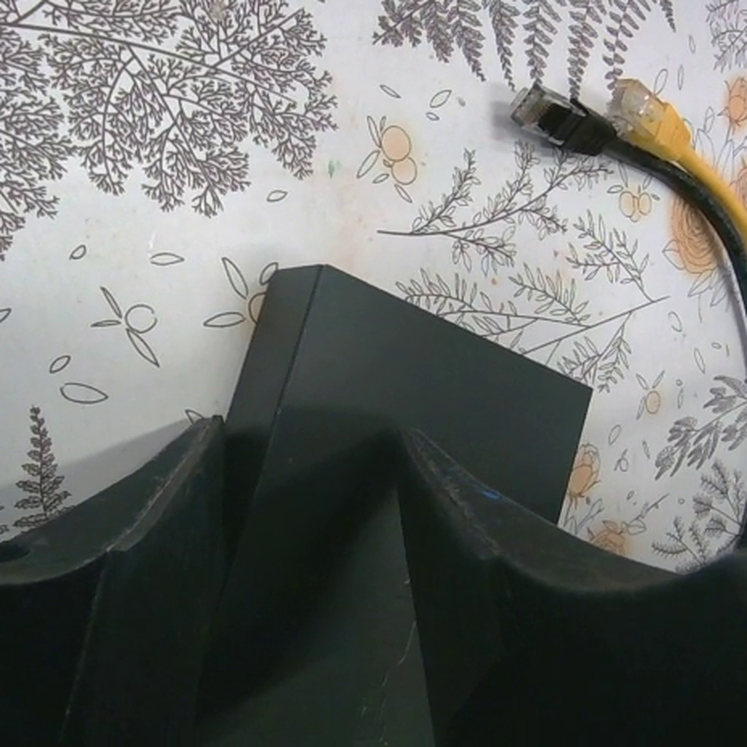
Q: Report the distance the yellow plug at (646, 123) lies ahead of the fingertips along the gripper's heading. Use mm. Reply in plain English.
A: The forward distance from the fingertips along the gripper's axis to the yellow plug at (646, 123) is 107 millimetres.
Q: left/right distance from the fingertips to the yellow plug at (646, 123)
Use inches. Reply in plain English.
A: To be in line with the yellow plug at (646, 123), the fingertips should slide 4.2 inches to the right.
